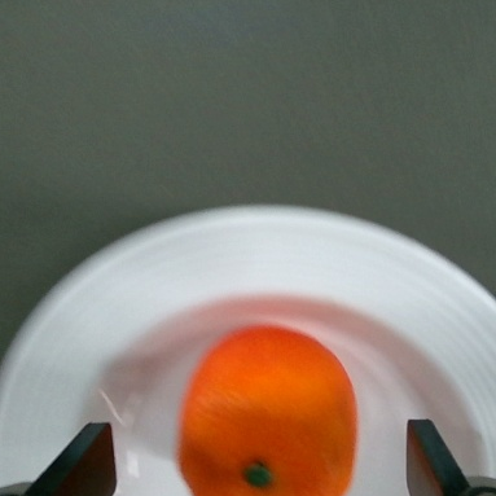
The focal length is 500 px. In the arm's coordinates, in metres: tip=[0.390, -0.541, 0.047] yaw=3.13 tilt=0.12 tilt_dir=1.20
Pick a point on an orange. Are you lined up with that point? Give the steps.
Orange: at (268, 415)
Going straight down, the gripper lands at: (262, 454)
Error right in the image ≈ 0.004 m
Error up in the image ≈ 0.018 m
Image right, in the arm's axes = (cos(yaw), sin(yaw)) = (cos(3.13), sin(3.13)) = (-1.000, 0.012)
Image up, in the arm's axes = (-sin(yaw), cos(yaw)) = (-0.012, -1.000)
Move = error right · image right + error up · image up = 0.004 · (-1.000, 0.012) + 0.018 · (-0.012, -1.000) = (-0.004, -0.018) m
New position = tip + move = (0.390, -0.541) + (-0.004, -0.018) = (0.386, -0.559) m
Length of the move = √((-0.004)² + (-0.018)²) = 0.018 m
Lined up (within 0.02 m)? 0.018 < 0.02, so yes
